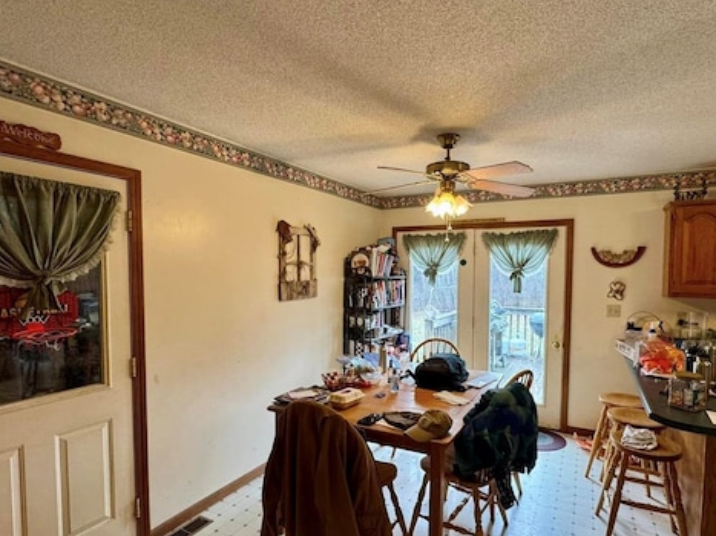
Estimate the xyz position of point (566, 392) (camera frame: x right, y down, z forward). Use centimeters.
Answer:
(205, 123, 363)

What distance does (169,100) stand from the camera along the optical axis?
2285mm

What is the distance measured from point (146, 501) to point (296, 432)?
117 cm

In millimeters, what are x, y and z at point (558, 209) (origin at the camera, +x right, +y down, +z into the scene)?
(1978, -567, 3732)

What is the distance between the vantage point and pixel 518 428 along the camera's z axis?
2.01 meters

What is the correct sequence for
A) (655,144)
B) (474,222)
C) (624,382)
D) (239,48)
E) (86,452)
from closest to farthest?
(239,48)
(86,452)
(655,144)
(624,382)
(474,222)

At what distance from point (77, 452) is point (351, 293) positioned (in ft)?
8.10

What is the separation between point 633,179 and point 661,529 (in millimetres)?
2766

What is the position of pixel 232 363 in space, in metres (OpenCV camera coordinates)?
(-0.88, 0.70, 2.94)

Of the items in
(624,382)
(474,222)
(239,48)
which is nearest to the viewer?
(239,48)

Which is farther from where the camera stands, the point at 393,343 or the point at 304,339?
the point at 393,343

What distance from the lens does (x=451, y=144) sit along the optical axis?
2.54 m

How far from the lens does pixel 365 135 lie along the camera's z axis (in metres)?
2.66

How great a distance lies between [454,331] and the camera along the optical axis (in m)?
4.28

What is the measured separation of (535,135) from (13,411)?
3.12 metres

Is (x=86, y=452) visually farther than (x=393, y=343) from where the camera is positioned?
No

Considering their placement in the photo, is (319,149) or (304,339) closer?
(319,149)

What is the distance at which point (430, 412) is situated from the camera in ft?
6.48

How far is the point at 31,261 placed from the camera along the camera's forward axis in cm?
196

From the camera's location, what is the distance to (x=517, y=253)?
12.7ft

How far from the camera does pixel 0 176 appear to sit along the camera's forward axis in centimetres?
190

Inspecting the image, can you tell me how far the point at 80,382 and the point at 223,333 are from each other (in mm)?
860

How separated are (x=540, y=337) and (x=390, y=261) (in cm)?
174
